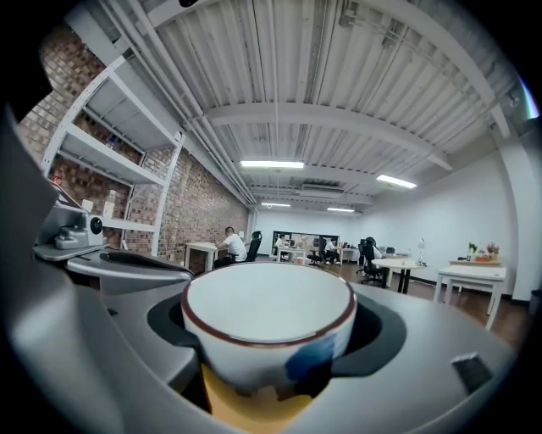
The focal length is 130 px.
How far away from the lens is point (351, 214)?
13.929 feet

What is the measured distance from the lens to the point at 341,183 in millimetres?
3461

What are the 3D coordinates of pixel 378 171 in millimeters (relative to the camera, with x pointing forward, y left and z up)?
(2530, -2650, 1114)

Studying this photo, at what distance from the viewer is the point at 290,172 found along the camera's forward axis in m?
2.868

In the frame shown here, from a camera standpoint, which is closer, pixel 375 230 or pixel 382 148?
pixel 382 148

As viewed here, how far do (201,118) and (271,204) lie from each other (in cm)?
345.1

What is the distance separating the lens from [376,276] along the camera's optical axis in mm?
2237

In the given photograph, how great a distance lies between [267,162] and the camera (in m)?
2.021

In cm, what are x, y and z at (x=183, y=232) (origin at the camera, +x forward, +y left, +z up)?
(187.4, 145.1, -26.6)

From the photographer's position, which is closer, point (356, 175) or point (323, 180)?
point (356, 175)

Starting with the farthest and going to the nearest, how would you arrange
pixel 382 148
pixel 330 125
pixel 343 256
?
pixel 343 256, pixel 382 148, pixel 330 125

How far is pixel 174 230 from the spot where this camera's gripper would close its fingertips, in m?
2.143

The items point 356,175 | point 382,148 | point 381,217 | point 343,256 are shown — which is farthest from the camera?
point 343,256

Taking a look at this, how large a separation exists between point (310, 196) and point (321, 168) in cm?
151.3

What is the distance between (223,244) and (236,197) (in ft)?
7.691

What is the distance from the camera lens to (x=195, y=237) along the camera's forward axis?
2.203 metres

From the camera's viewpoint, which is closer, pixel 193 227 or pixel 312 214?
pixel 193 227

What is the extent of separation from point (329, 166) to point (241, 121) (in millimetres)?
2199

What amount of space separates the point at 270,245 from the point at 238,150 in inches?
129.29

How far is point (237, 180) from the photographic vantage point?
3.386m

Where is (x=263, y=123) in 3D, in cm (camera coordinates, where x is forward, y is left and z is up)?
(179.5, 11.5, 150.3)

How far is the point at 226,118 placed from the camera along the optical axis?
55.96 inches

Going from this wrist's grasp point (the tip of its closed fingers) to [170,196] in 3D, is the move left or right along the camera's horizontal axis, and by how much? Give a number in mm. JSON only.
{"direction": "left", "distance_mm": 1420}

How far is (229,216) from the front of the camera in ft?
12.288

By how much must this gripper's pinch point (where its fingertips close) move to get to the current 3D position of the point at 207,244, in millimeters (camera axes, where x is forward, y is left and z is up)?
(2151, 1188, -476)

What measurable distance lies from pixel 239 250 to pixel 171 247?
108.3 centimetres

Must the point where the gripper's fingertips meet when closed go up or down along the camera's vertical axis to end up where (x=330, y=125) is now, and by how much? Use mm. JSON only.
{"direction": "up", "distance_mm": 1262}
